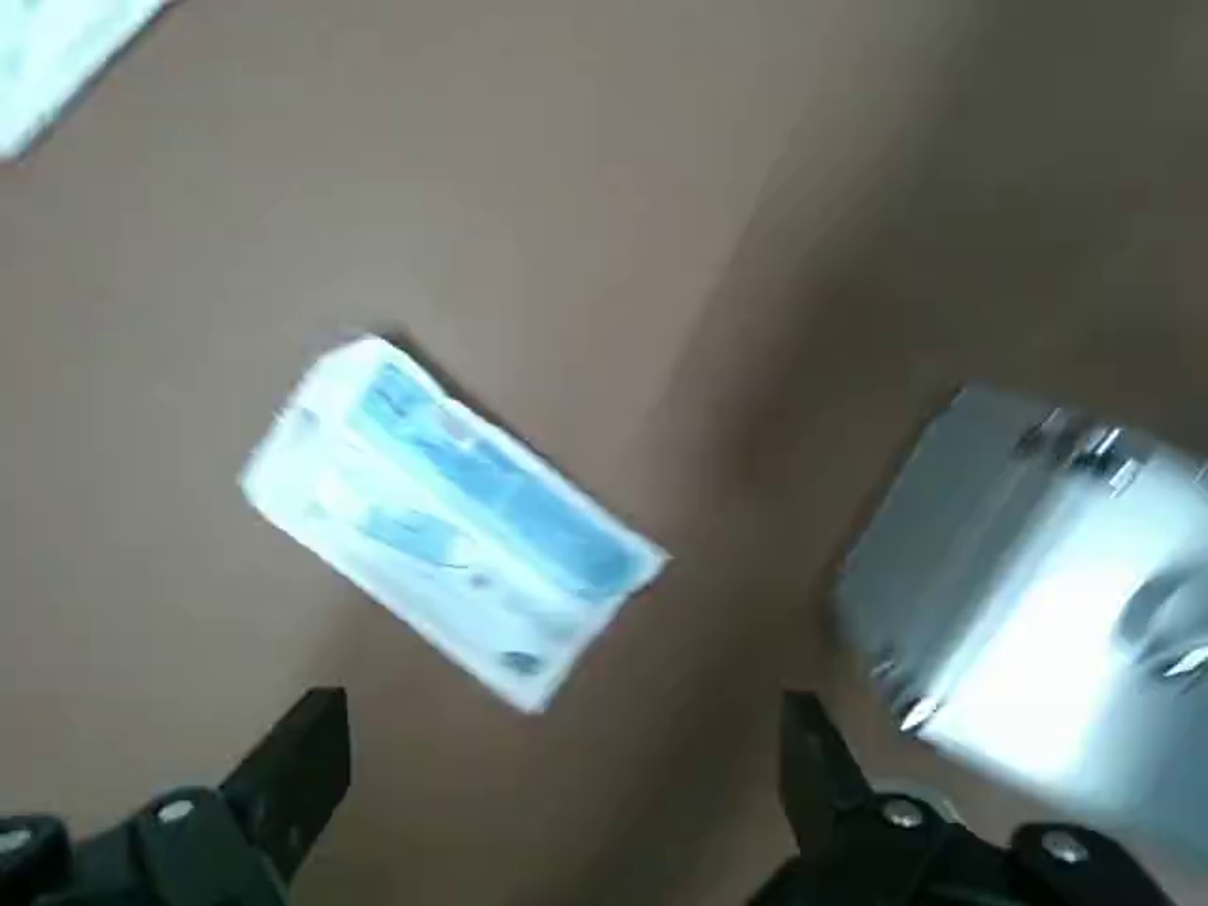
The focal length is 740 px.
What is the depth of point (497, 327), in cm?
45.0
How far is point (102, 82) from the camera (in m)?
0.430
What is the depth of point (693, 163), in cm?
42.3
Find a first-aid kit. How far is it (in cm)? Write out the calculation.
Location: (1029, 604)
Edge pixels: (1000, 779), (1112, 425)
Size in pixels = sqrt((1112 - 1000)^2 + (779 - 425)^2) = 371 px
Real size: about 16.6 cm
Depth = focal length * real size / size in pixels = 740 * 16.6 / 371 = 33.1 cm
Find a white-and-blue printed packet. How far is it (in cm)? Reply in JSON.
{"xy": [453, 520], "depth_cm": 46.4}
